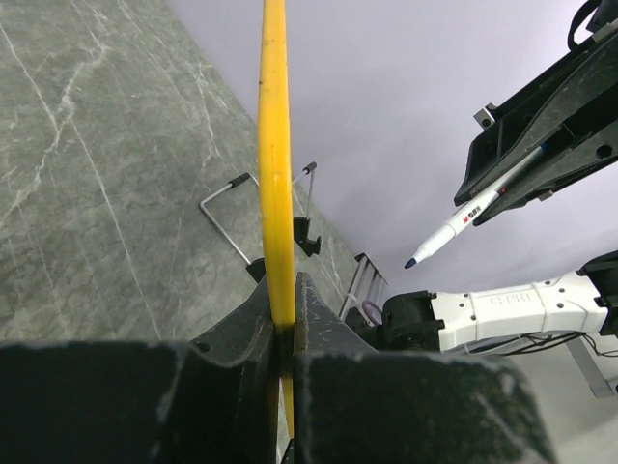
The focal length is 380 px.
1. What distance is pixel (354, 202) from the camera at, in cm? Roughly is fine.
about 79 centimeters
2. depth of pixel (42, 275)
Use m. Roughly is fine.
about 0.30 meters
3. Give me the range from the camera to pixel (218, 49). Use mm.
about 736 millimeters
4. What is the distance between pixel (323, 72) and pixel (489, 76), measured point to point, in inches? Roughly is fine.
about 11 inches
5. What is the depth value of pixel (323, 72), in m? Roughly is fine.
about 0.70 meters
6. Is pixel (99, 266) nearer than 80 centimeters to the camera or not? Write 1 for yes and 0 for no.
1
